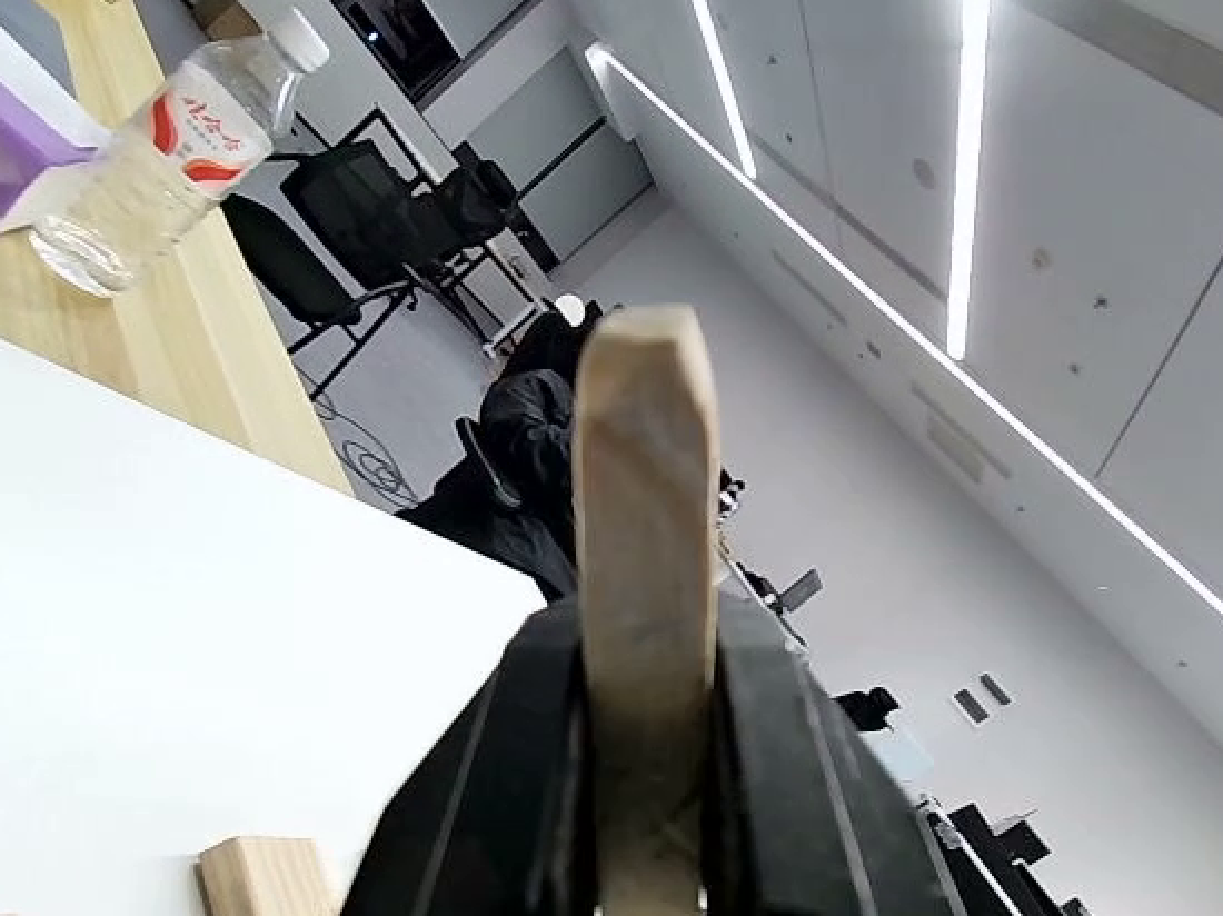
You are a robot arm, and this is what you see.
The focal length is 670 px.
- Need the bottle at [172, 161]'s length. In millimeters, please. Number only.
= 227
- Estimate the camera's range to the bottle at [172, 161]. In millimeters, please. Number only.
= 419
